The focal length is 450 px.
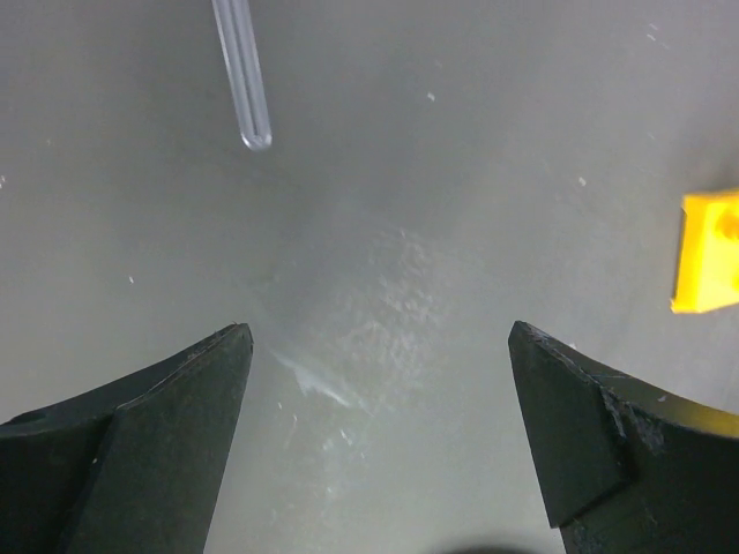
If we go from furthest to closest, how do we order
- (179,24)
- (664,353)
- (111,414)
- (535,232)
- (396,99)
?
(664,353) > (535,232) > (396,99) > (179,24) > (111,414)

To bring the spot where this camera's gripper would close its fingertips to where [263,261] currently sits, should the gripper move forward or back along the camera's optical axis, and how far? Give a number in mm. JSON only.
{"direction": "forward", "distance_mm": 68}

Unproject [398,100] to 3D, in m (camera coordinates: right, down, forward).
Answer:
(0.011, -0.084, 0.215)

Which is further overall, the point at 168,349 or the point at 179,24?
the point at 168,349

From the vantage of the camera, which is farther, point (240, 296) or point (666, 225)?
point (666, 225)

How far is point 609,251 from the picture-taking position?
27.8 centimetres

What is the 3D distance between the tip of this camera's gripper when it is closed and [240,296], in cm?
9.7

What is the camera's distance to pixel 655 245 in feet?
0.943

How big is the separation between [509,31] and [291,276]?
16.2 centimetres

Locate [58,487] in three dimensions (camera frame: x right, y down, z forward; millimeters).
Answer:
(-45, 30, 63)

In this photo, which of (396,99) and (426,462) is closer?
(396,99)

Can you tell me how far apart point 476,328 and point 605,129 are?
13.4cm

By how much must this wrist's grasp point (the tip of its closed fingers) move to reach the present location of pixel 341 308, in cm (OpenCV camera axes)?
(-1.9, -0.3, 8.7)

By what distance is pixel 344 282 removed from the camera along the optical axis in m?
0.233

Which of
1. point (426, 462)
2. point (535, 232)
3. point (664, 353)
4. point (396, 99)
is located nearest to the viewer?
point (396, 99)

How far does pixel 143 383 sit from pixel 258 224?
0.417 feet

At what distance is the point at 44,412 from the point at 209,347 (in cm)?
4.4

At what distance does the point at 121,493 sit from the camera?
0.077m

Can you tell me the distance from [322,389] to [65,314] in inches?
5.02

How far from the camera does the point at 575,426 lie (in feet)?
0.322

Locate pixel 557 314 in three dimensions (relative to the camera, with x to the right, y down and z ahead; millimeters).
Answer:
(113, 23, 280)

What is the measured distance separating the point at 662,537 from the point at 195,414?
3.77 inches

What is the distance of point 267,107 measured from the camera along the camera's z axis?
19.9 centimetres

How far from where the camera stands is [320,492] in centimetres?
26.6

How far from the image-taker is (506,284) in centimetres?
26.2

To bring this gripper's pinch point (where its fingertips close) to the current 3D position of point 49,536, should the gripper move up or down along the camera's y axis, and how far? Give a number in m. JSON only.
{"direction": "down", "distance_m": 0.018}

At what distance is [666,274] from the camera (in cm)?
29.8
